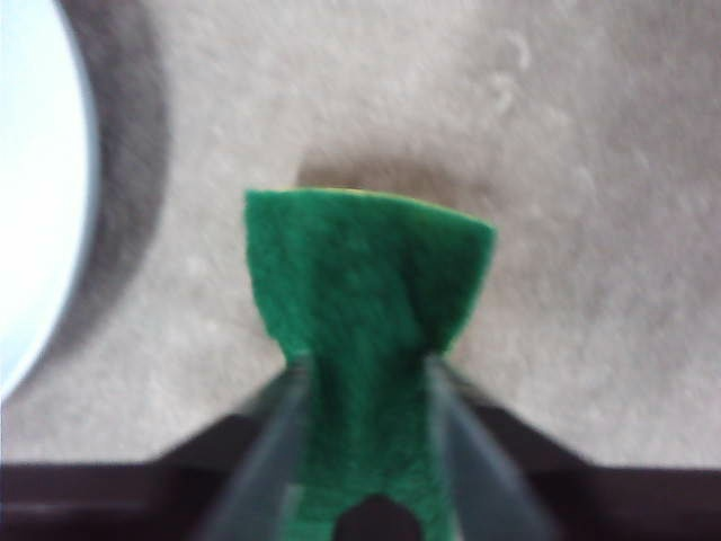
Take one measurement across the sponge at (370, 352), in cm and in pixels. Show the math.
Actual span ≈ 8.0 cm
Opposite edges: (370, 193), (370, 495)
Apparent span = 495 - 193 = 302 px
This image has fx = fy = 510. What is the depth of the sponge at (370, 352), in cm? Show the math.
Depth = focal length * actual span / apparent span = 510 * 8.0 / 302 = 13.5 cm
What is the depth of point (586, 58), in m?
0.150
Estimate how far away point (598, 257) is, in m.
0.155
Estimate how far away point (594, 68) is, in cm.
15.0
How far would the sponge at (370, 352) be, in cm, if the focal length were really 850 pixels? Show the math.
Depth = focal length * actual span / apparent span = 850 * 8.0 / 302 = 22.5 cm
